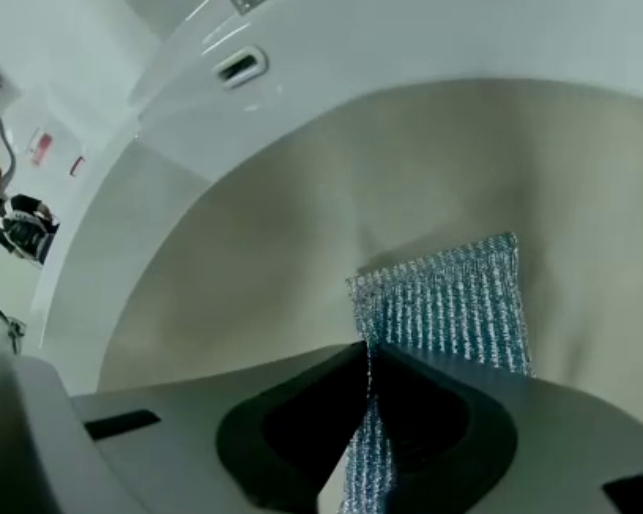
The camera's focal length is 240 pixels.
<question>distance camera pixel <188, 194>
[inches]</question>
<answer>About 11.9 in from the camera.</answer>
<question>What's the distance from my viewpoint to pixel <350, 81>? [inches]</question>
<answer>Around 3.9 in.</answer>
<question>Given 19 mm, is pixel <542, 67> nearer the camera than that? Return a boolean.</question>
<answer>False</answer>
